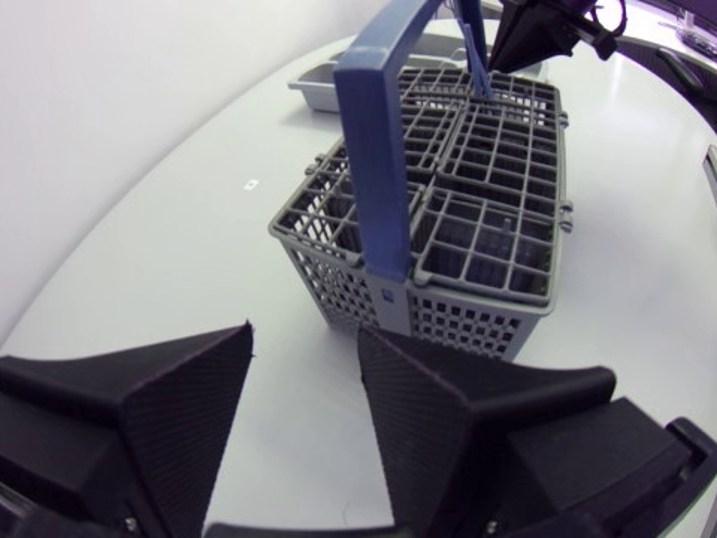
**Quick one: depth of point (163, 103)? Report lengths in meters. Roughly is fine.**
It's 0.50 m away.

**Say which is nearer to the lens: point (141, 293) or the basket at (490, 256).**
The nearer one is the basket at (490, 256).

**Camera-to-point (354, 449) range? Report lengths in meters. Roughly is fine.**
0.21 m.

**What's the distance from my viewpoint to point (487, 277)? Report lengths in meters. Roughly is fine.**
Roughly 0.14 m.

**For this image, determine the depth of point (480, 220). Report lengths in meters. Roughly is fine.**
Looks like 0.15 m.

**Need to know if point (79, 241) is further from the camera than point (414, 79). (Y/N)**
Y.

